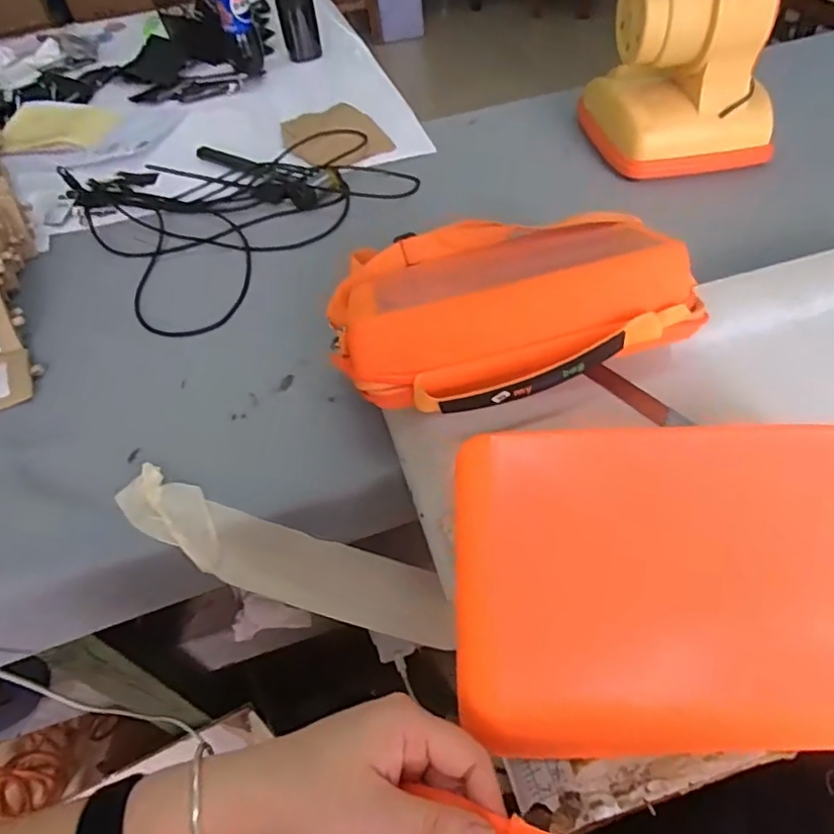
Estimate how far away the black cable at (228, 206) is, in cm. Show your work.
Edges: (89, 232), (421, 182)
Real size ≈ 42.7 cm
Size in pixels = sqrt((421 - 89)^2 + (232 - 182)^2) = 336 px
Focal length ≈ 600 px
Depth = focal length * real size / size in pixels = 600 * 42.7 / 336 = 76.2 cm
